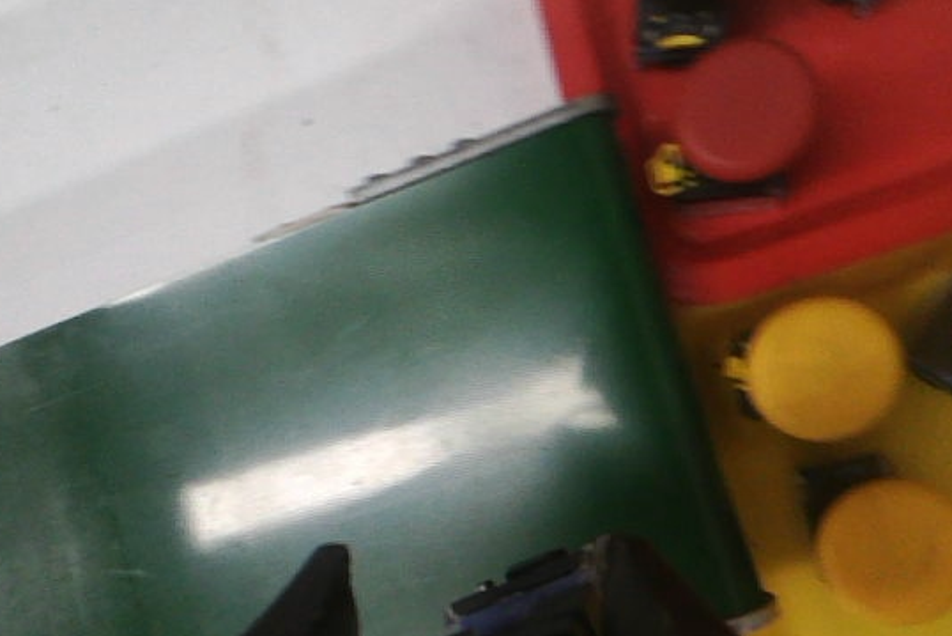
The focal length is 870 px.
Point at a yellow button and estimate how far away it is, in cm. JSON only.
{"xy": [894, 539], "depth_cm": 22.3}
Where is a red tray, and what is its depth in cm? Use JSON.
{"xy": [933, 84], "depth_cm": 29.1}
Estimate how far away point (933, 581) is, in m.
0.221
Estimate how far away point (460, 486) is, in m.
0.253
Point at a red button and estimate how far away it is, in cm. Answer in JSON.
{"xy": [744, 114], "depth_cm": 22.9}
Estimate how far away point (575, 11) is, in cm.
28.7
